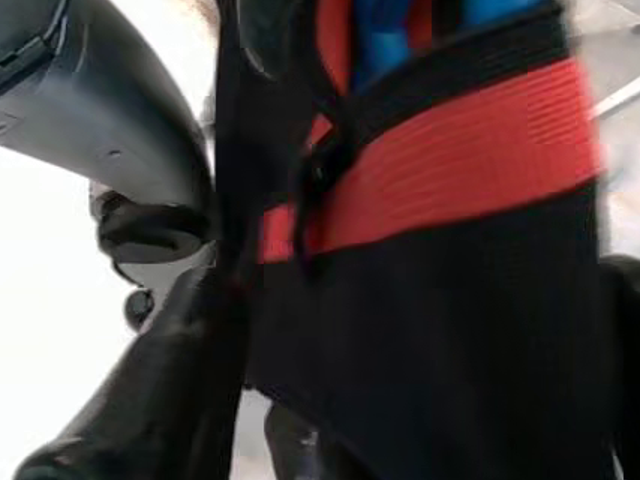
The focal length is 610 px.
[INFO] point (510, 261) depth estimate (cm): 6
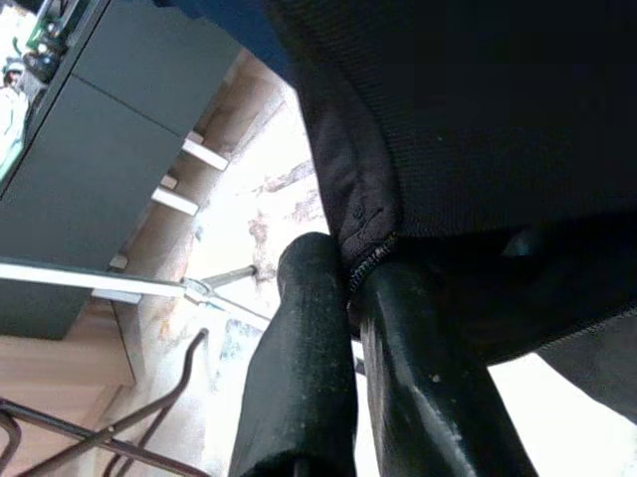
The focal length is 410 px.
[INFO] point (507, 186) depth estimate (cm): 8
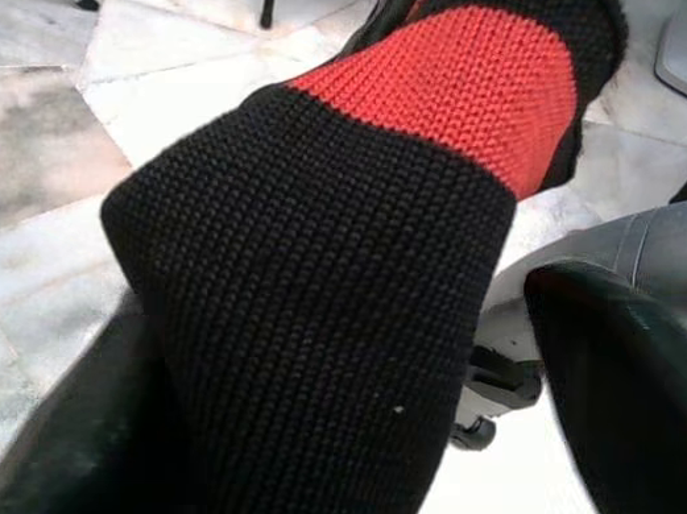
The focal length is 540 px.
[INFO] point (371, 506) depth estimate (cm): 6
